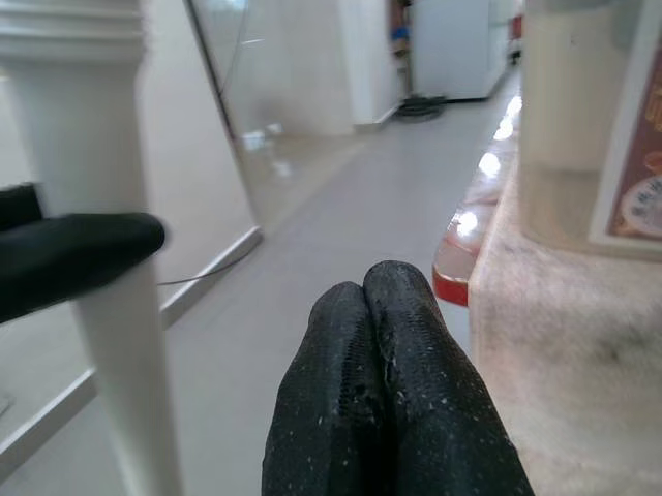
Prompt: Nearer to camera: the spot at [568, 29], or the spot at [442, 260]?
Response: the spot at [568, 29]

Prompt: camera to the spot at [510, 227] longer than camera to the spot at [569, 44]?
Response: yes

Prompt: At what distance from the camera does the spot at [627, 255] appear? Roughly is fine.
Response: 21 centimeters

